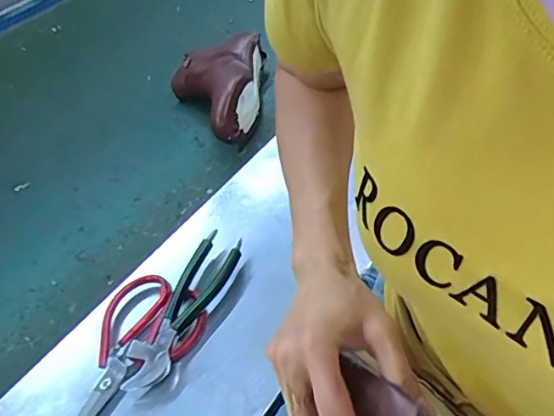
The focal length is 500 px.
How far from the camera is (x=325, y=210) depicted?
1.254 feet

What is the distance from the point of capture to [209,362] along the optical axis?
515 millimetres

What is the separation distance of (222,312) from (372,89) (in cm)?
37.5

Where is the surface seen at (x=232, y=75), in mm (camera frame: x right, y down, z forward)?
(-68, -204, 772)

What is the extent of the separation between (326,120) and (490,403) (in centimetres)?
24.2

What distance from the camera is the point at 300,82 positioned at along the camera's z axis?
16.62 inches

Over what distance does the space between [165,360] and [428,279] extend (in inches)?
13.99

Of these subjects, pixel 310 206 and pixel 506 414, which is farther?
pixel 310 206

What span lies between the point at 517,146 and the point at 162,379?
422 millimetres

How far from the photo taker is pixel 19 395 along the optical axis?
0.503 metres

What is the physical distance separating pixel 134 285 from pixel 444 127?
451 millimetres

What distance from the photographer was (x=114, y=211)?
0.704 m

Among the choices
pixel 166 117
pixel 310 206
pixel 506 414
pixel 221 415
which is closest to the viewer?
pixel 506 414

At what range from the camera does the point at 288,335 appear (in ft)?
1.074

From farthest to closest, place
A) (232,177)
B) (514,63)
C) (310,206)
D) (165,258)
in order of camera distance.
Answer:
(232,177)
(165,258)
(310,206)
(514,63)

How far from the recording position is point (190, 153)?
775 millimetres

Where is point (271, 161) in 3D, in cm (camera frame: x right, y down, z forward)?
(-0.7, -6.4, 68.7)

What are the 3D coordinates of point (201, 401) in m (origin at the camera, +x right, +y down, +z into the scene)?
(-0.073, 0.188, 0.488)

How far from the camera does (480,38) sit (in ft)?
0.620

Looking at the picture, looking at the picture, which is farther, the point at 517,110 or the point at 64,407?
the point at 64,407

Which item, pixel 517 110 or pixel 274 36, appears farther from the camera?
pixel 274 36

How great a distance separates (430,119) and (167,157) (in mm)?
614

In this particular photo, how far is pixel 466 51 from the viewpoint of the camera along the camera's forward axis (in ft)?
0.631
